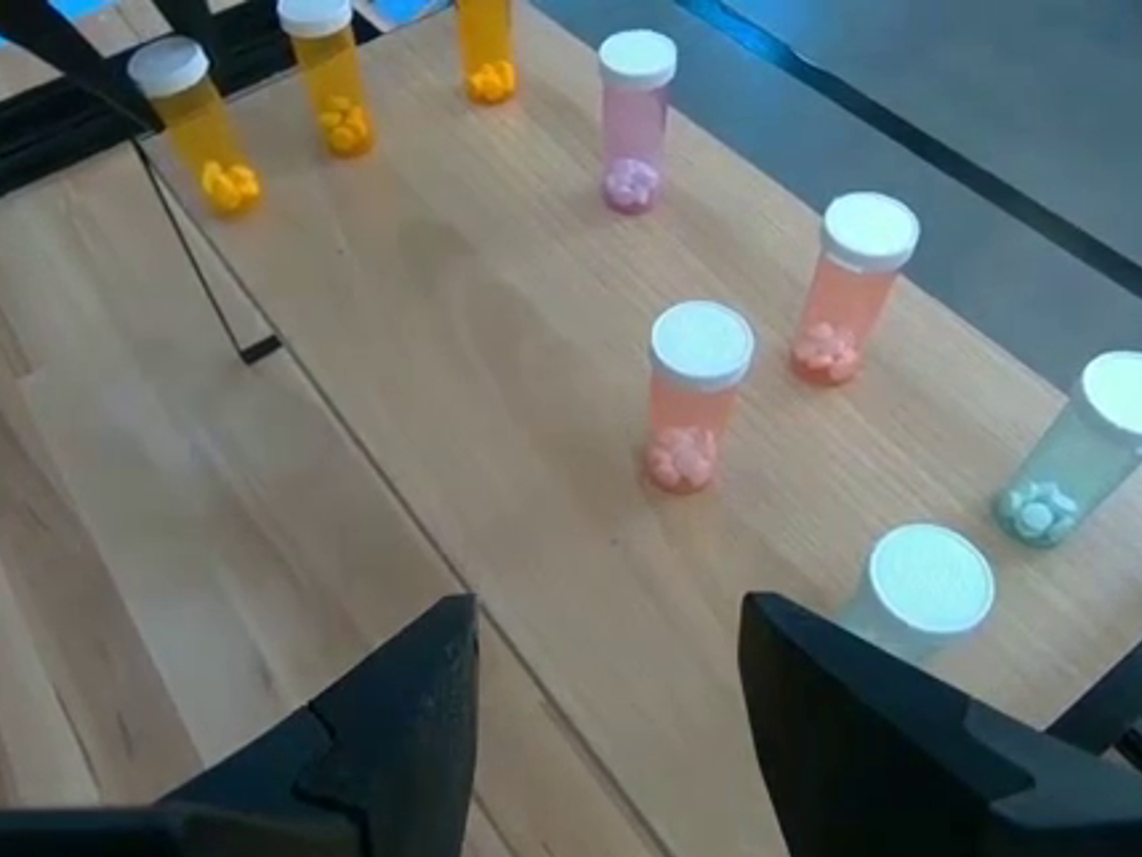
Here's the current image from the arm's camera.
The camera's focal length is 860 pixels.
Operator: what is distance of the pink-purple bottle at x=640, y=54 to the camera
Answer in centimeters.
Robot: 29.0 cm
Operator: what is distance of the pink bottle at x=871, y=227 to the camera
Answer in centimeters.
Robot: 24.2 cm
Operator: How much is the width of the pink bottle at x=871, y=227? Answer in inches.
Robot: 0.9 in
